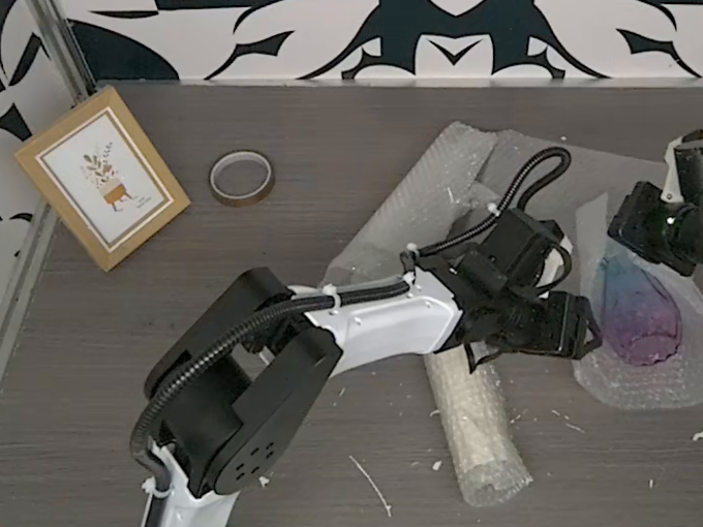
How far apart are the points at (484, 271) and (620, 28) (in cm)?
60.5
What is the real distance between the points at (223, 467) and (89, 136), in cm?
59.6
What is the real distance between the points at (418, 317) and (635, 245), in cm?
27.6
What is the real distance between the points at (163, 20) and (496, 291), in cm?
71.0
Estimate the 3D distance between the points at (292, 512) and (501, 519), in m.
0.225
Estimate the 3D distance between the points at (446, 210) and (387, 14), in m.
0.332
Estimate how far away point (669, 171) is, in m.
1.117
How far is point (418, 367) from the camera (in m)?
0.917
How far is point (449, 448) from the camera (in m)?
0.840
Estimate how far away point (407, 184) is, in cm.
102.0
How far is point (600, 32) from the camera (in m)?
1.208
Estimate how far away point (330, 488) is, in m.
0.853
